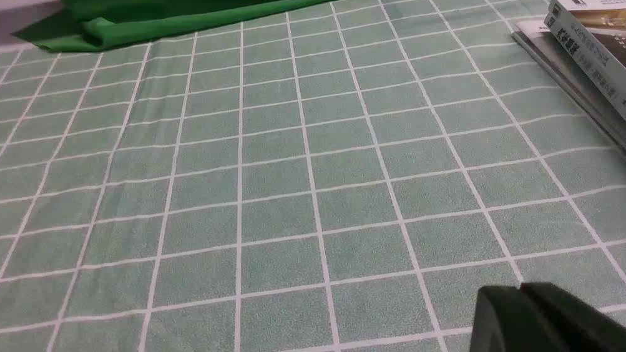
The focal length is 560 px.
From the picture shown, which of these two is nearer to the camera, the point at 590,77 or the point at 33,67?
the point at 590,77

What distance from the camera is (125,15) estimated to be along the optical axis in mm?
611

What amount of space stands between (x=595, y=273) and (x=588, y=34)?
7.58 inches

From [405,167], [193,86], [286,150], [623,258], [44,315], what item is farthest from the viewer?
[193,86]

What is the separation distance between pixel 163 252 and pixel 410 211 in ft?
0.494

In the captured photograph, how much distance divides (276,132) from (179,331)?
18.2 cm

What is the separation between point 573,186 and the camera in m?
0.327

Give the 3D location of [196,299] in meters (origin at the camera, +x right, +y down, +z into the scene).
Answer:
(-0.063, 0.068, 0.306)

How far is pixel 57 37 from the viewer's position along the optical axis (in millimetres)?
633

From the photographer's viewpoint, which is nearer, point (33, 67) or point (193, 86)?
point (193, 86)

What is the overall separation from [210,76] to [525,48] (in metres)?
0.271

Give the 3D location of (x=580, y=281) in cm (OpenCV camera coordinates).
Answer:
(13.0, 5.1, 27.6)

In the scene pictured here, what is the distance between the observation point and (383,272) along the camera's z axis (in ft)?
0.986

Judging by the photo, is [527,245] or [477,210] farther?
[477,210]

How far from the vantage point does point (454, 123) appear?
1.296ft

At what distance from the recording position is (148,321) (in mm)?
299

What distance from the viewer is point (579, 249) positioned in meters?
0.291

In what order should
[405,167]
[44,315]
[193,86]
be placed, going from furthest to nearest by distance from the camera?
1. [193,86]
2. [405,167]
3. [44,315]

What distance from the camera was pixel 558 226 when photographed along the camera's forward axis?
1.005 ft

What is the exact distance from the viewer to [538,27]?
473 mm

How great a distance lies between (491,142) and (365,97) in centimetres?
11.2

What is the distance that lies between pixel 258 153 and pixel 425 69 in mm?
158

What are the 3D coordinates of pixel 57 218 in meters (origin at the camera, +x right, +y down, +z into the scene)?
(-0.174, 0.029, 0.382)
